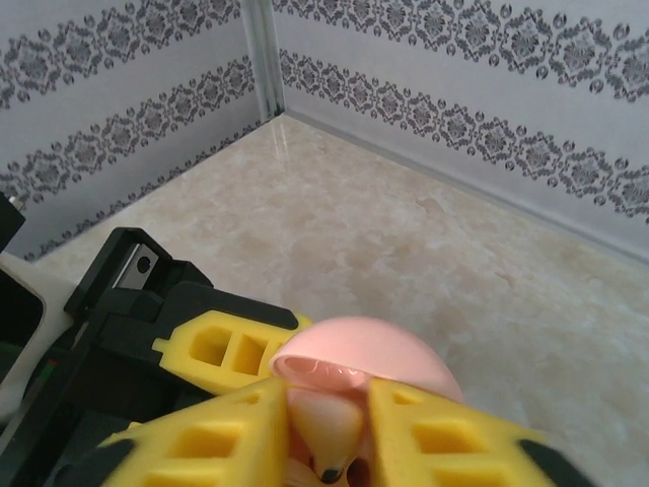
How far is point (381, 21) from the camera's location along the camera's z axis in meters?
0.567

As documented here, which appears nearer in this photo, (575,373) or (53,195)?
(575,373)

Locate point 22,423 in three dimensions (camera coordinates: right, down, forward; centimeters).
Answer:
(-7.8, 4.5, 10.1)

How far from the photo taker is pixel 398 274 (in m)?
0.499

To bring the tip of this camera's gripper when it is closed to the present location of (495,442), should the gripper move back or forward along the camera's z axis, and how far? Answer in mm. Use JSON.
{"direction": "back", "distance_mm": 30}

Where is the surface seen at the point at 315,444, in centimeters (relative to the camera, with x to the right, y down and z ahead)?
(-0.2, 4.5, 9.2)

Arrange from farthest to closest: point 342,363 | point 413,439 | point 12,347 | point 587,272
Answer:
point 587,272 > point 12,347 > point 342,363 > point 413,439

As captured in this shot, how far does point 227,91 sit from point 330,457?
0.761 meters

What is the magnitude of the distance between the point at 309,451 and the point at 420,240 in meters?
0.463

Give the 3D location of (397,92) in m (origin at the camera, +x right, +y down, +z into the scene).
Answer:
(0.113, -0.242, 0.622)

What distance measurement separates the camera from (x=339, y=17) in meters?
0.612

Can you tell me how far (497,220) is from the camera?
550mm

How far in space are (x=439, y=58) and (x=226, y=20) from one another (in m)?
0.375

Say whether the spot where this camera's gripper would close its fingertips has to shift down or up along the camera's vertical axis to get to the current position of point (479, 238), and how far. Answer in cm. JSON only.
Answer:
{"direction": "up", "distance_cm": 4.7}

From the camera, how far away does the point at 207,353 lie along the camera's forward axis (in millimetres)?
113

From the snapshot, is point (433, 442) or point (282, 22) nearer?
point (433, 442)

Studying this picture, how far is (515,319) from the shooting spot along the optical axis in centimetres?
44.5

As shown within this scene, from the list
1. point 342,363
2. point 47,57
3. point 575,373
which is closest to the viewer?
point 342,363

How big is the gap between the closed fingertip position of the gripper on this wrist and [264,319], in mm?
32

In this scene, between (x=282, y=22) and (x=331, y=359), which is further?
(x=282, y=22)

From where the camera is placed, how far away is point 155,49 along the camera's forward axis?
24.06 inches

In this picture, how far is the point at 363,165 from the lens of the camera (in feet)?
2.138

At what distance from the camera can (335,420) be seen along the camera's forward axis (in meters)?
0.090

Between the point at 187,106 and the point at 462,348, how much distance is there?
59.4cm

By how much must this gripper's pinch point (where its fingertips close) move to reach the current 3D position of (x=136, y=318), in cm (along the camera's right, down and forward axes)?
(-5.5, -1.5, 2.1)

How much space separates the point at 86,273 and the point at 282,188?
51.1 centimetres

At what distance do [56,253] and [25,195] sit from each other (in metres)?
0.097
